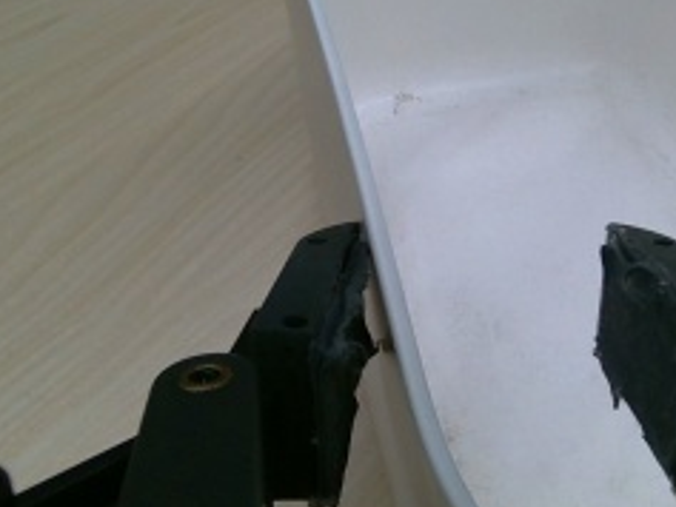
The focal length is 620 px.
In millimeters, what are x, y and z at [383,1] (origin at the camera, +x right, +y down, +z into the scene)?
(20, -110, 269)

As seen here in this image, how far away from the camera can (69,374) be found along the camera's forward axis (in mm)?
241

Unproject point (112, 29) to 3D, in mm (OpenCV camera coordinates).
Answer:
(-124, -125, 366)

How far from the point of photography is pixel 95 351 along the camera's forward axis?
0.24 metres

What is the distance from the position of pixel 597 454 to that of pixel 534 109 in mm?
163

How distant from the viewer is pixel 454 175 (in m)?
0.27

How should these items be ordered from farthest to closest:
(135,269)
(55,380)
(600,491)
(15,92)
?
(15,92) > (135,269) > (55,380) > (600,491)

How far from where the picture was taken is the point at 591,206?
24.9cm

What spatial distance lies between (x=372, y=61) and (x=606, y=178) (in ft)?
0.39

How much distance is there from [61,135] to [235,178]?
0.09m

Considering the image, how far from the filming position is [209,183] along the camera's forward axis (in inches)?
11.37

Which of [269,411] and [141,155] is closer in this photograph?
[269,411]

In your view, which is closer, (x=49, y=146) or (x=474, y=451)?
(x=474, y=451)

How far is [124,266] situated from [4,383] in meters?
0.06

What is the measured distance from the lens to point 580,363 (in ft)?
0.69

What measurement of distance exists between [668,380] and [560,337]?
0.480ft

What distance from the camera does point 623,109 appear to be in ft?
0.91

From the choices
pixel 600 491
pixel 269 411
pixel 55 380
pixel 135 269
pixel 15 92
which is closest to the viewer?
pixel 269 411

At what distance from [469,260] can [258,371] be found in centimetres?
17.9

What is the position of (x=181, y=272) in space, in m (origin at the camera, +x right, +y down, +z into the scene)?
(-0.062, 0.007, 0.262)

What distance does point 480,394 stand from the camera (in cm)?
20.9

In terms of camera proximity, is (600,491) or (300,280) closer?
(300,280)

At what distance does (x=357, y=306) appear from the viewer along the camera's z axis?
0.09m
